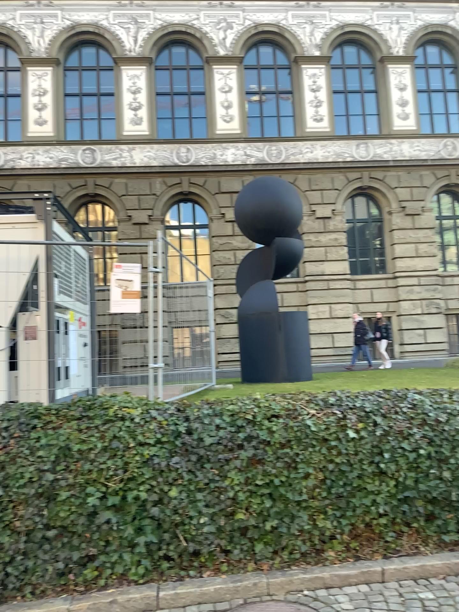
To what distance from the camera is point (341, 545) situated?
3.85 metres

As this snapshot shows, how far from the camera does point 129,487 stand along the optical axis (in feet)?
12.3

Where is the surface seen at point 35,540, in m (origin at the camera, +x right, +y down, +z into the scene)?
(-1.38, 1.72, 3.64)

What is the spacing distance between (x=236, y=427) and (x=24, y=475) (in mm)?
1590

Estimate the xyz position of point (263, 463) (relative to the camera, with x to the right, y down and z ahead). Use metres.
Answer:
(0.26, 1.24, 3.84)

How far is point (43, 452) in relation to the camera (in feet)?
12.4

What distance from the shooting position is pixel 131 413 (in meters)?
3.98

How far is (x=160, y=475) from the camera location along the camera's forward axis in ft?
12.4

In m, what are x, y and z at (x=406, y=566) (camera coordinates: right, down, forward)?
(1.27, 1.91, 3.63)

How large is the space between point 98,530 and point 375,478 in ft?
6.92

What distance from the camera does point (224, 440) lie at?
12.7 ft

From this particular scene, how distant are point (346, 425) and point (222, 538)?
4.14 ft

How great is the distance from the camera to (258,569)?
12.1 ft

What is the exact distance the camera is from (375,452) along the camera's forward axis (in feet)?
12.9

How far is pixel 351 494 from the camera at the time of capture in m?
3.87
